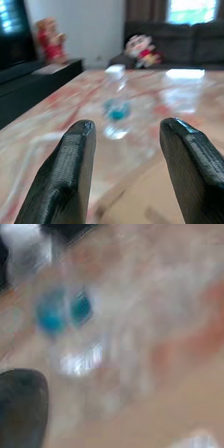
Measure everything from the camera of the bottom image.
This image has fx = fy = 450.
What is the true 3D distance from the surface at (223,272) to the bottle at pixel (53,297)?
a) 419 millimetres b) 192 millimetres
b)
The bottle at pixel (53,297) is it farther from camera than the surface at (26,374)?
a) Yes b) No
a)
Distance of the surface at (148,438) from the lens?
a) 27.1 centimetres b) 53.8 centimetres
a)
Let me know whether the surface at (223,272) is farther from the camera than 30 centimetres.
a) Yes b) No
a)
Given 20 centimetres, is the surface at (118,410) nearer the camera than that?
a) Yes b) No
b)
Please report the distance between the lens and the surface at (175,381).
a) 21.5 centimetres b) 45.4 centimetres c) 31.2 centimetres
c)
